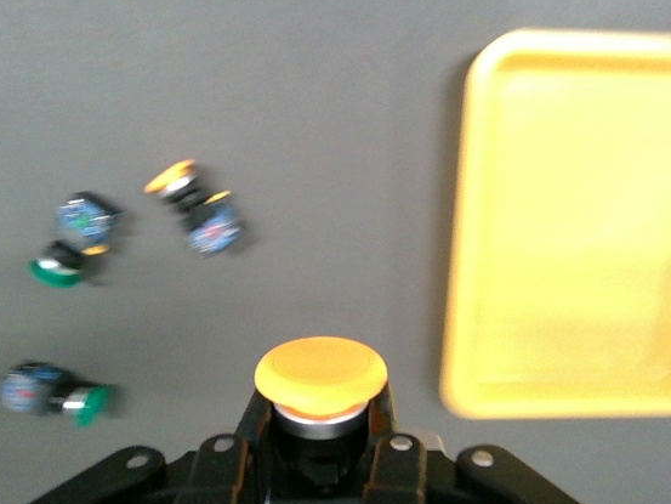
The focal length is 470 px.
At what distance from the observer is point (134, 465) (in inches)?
4.27

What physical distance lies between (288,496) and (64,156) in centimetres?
37.0

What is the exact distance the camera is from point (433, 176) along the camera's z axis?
1.332 feet

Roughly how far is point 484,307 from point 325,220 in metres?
0.170

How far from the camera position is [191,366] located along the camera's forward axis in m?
0.449

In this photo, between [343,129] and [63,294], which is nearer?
[343,129]

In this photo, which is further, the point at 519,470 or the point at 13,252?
the point at 13,252

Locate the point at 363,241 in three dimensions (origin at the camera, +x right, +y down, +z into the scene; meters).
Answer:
(0.025, -0.010, 0.421)

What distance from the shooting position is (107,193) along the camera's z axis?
0.405 m

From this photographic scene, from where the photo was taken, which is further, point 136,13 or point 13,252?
point 13,252

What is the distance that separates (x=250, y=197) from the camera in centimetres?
40.9

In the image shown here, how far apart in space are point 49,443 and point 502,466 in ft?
1.657

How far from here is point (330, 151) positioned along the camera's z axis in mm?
399

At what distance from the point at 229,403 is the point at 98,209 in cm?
21.7

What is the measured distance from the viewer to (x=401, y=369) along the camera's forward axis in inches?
17.92

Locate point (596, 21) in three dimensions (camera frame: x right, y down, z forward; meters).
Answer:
(0.214, -0.189, 0.376)

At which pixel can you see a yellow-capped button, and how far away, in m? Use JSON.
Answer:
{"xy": [319, 373], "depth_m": 0.137}

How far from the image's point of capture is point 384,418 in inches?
5.29
